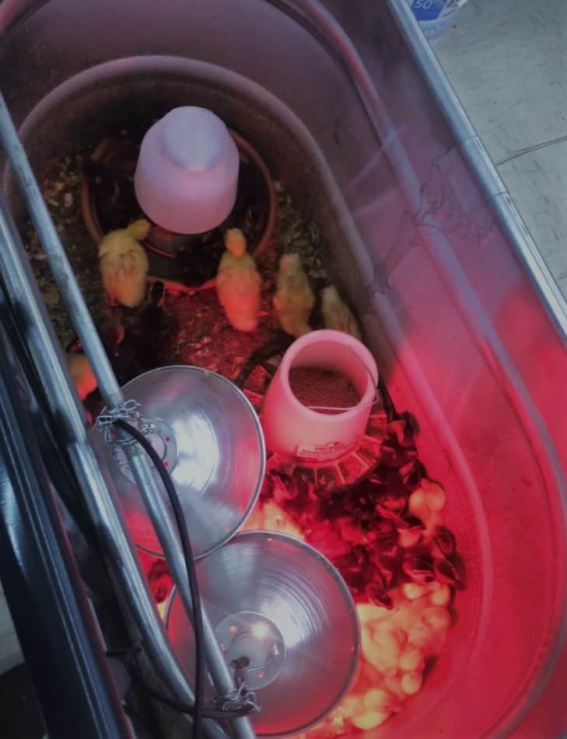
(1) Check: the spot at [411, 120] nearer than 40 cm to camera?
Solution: no
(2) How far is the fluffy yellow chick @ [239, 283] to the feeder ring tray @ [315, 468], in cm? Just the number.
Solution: 25.5
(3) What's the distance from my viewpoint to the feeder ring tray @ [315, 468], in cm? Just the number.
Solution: 116.0
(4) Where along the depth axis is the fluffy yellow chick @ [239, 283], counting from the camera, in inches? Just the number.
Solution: 46.2
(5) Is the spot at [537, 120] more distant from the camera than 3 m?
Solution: no
